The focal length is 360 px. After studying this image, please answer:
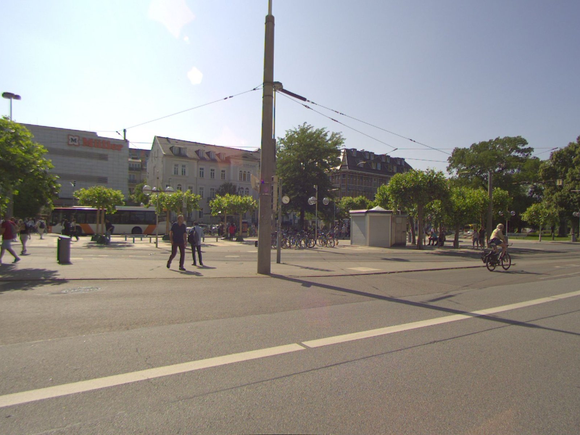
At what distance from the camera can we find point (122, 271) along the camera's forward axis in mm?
11216

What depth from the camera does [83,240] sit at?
82.5ft

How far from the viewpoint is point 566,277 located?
12030mm

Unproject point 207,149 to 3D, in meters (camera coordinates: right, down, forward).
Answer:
(-17.01, -13.46, 73.77)

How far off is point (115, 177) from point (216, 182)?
19.6 m

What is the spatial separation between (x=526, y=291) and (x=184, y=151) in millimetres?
68010

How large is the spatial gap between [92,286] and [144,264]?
14.7 ft

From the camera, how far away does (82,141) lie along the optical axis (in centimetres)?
5769

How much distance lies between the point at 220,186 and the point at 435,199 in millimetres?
52186

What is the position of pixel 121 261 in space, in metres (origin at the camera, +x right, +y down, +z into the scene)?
(-6.62, 1.65, 13.90)

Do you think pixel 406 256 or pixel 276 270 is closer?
pixel 276 270

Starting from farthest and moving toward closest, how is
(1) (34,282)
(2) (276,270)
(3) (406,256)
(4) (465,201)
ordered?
(4) (465,201) → (3) (406,256) → (2) (276,270) → (1) (34,282)

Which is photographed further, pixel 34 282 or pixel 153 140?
pixel 153 140

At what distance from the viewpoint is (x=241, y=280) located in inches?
397

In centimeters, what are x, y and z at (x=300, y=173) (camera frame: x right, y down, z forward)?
(142, -557, 4712)

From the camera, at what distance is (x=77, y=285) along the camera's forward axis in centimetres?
876

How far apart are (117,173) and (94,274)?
56677mm

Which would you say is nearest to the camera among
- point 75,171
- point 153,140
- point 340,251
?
point 340,251

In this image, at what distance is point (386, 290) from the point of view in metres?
8.96

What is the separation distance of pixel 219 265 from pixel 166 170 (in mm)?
58676

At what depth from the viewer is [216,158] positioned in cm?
7344

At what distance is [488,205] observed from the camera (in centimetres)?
3015

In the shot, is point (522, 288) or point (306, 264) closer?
point (522, 288)
